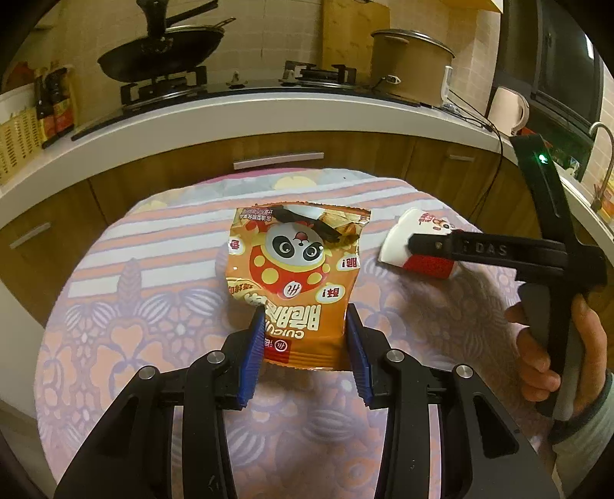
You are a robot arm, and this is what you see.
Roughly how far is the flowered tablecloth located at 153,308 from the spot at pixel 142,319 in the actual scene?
1.4 centimeters.

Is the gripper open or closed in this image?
Partly open, around the bag.

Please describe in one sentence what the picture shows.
In a kitchen, a black gripper is positioned at an orange snack bag bearing a cartoon panda above a table with a floral and striped covering, while a hand at the right holds a black handheld device near a red and white container.

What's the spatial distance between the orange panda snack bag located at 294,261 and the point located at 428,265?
13.4 centimeters.

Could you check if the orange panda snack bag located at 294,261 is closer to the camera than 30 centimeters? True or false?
True.

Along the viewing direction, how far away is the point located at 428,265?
19.5 centimeters.

